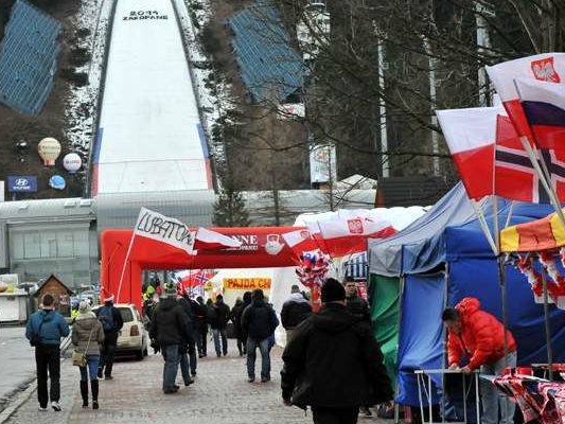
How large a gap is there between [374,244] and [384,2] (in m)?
3.20

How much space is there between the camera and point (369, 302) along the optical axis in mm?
17502

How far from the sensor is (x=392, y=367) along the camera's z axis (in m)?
15.5

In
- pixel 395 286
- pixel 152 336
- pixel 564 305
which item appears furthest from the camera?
pixel 152 336

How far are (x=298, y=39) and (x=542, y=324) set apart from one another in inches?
156

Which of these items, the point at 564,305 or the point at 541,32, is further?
the point at 541,32

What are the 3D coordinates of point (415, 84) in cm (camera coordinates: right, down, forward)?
(156, -151, 1591)

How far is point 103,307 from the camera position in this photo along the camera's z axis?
74.7ft

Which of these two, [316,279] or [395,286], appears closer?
[395,286]

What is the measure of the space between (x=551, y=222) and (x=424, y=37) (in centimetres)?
432

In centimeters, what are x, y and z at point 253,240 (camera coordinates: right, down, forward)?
(-70, 69, 3294)

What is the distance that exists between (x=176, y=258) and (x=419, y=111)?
17326 mm

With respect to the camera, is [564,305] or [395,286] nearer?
[564,305]

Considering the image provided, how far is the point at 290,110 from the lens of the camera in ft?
49.0

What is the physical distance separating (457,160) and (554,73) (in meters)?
2.70

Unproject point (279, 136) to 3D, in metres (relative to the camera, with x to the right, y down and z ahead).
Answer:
(-0.09, -2.12, 37.66)

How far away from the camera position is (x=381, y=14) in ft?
46.0

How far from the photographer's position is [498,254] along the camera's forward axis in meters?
11.1

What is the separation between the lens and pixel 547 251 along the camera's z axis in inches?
397

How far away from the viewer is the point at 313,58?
47.3ft

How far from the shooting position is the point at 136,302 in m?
31.8

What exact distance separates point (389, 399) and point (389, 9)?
18.5 feet

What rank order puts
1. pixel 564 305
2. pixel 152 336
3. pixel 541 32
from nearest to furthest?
pixel 564 305 → pixel 541 32 → pixel 152 336
